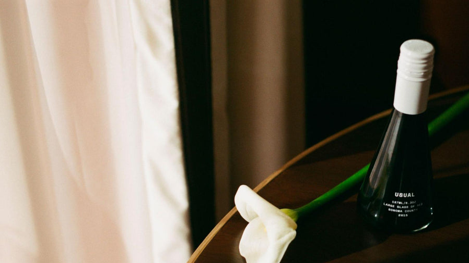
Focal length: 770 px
Looking at this photo, what's the depth of the white calla lily at pixel 263,230? 0.678 meters
What distance separates the white bottle cap from the camera? 0.614 meters
Estimate the camera's range to the wine bottle at pixel 402,151. 0.667 meters
The white calla lily at pixel 263,230 is how far from the white bottle cap at pixel 413,76? 0.185 meters
Estimate depth: point 82,46. 0.766 meters
Distance of point 373,246 from camera < 0.4 meters? Answer yes or no. No
How far back from the lens is point 54,32? 0.729 meters
the camera and point 127,76 more than 0.42 meters apart? Answer yes or no. Yes
